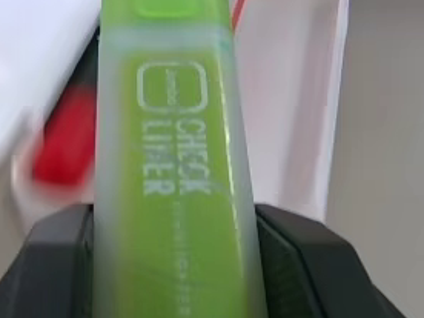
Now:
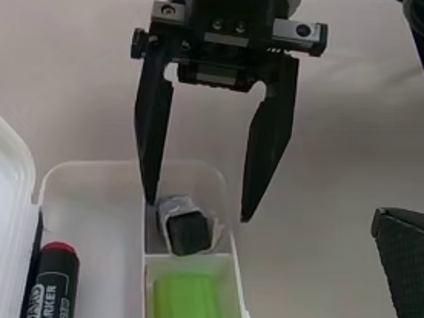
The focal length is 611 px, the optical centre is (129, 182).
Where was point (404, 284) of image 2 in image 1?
on the gripper
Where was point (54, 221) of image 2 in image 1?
out of view
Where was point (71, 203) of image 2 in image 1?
out of view
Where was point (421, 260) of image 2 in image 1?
on the gripper
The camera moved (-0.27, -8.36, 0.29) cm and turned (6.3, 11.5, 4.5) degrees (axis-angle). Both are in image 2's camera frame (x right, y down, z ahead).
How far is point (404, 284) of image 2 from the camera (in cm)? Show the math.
Same point in image 1: it moves with the camera, so can't triangulate
Depth by eye ≈ 9.2 cm
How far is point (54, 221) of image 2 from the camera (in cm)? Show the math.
Same point in image 1: out of view, so can't triangulate
Depth by eye ≈ 29.2 cm
